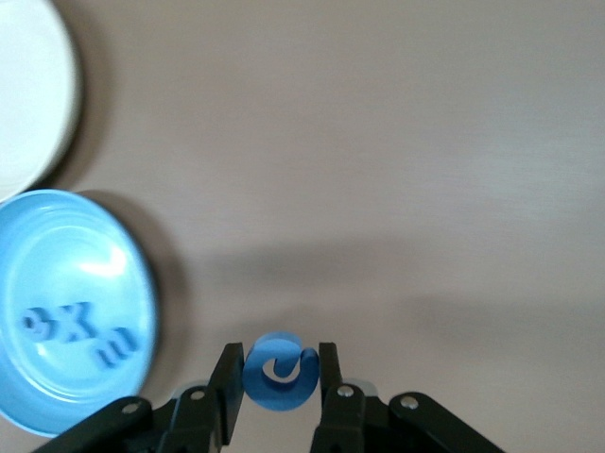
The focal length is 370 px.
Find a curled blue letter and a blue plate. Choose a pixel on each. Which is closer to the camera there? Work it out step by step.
Curled blue letter: at (280, 346), depth ≈ 14.6 cm
Blue plate: at (78, 318), depth ≈ 30.6 cm
Compare the depths: 14.6 < 30.6
Closer to the camera: curled blue letter
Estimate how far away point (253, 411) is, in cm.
27.7
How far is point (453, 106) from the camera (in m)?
0.237
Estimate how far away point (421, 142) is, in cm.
24.2
